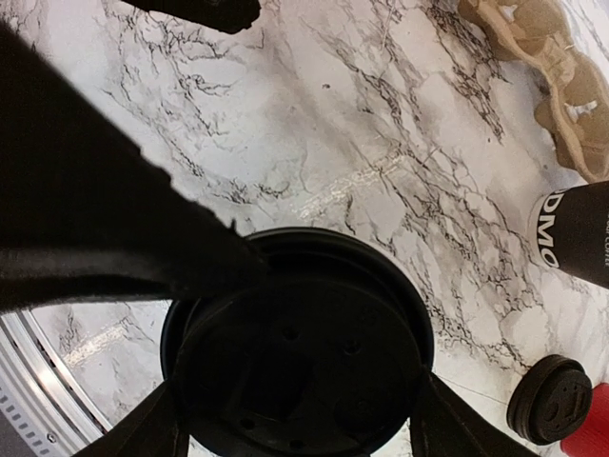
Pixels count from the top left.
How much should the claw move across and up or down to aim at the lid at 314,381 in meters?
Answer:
right: 0.004 metres, up: 0.013 metres
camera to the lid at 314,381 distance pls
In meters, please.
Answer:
0.083 metres
